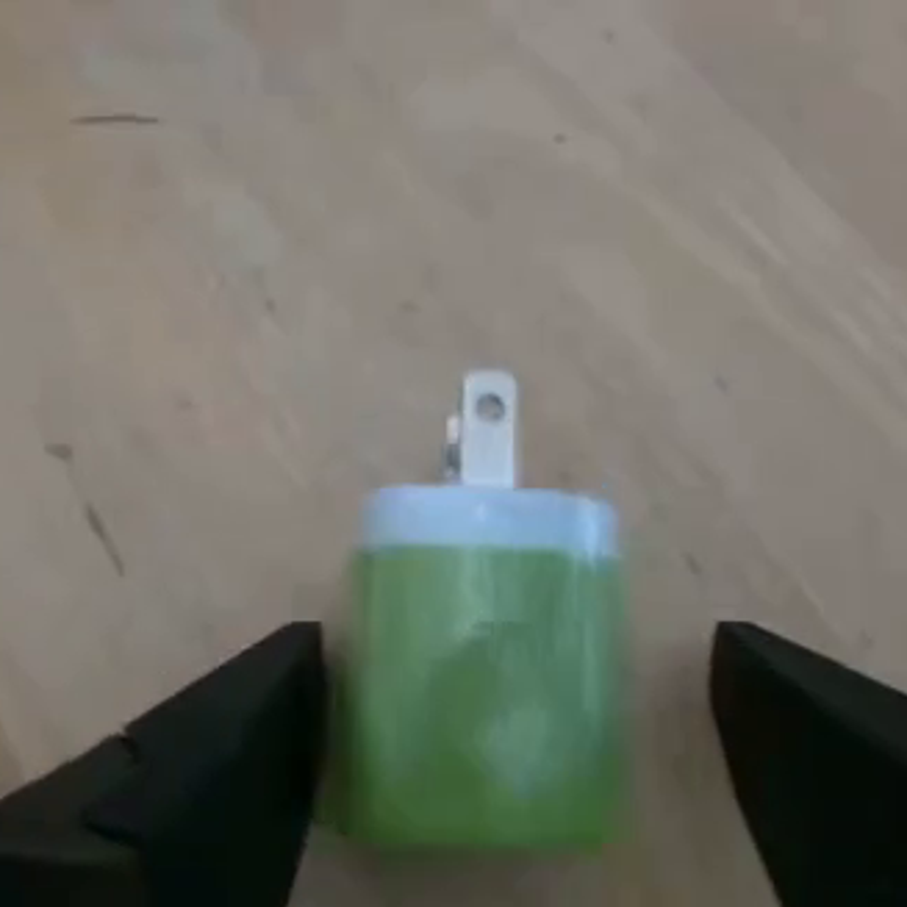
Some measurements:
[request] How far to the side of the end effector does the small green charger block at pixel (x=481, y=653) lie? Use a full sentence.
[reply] With respect to the gripper tips, the lateral displacement of the small green charger block at pixel (x=481, y=653) is 0.5 centimeters to the left.
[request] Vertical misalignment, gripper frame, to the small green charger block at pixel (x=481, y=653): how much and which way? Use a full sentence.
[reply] Viewed through the wrist-mounted camera, the small green charger block at pixel (x=481, y=653) is displaced vertically from the gripper's boresight by 1.1 centimeters up.
